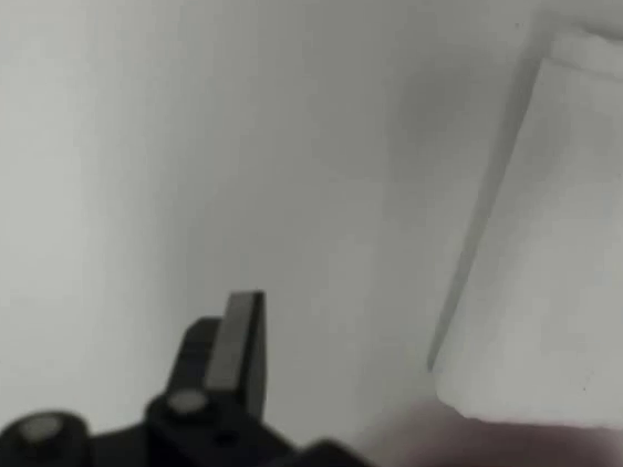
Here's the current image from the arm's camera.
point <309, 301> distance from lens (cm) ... 32.6
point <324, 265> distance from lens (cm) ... 32.2
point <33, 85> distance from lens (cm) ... 29.8
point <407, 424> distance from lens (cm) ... 34.3
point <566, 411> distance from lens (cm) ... 33.8
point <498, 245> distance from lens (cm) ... 32.2
